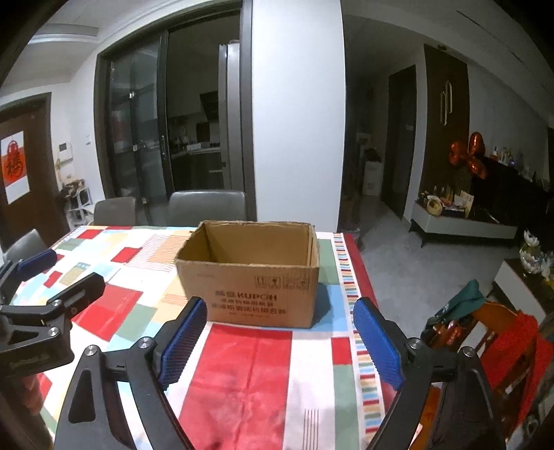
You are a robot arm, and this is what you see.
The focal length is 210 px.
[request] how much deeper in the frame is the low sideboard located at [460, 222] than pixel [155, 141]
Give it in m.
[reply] 0.32 meters
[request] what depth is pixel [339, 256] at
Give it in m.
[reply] 0.59 meters
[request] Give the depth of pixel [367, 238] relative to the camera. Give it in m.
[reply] 2.13 meters
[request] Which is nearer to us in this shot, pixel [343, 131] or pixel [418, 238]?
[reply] pixel [343, 131]
